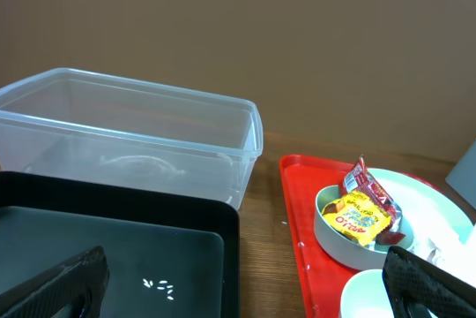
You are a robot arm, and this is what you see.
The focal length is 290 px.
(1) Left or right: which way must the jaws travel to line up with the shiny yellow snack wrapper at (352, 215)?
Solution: Right.
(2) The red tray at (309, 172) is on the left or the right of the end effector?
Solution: Right.
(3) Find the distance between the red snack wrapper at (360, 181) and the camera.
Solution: 36.6 cm.
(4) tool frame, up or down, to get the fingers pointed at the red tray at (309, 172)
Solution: Down.
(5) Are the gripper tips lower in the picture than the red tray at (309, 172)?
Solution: Yes.
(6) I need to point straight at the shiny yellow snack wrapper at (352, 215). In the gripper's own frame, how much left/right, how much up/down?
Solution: Right: 11.9 cm, down: 12.9 cm.
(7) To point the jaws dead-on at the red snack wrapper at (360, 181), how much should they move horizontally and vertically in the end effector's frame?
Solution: Right: 14.3 cm, down: 11.4 cm.
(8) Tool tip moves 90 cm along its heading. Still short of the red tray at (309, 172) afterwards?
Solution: No.
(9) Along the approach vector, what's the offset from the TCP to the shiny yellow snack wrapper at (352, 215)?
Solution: 19.6 cm.
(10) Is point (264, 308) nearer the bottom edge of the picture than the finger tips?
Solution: Yes.
